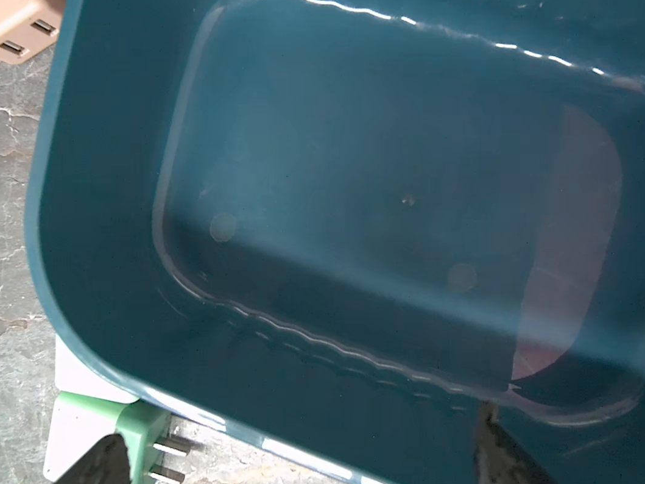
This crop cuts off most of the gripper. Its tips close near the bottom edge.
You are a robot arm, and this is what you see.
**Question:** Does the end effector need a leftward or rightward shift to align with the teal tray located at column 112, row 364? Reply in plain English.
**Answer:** For the teal tray located at column 112, row 364, it's left.

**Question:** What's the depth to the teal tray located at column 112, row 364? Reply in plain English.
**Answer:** It's about 13.0 centimeters away.

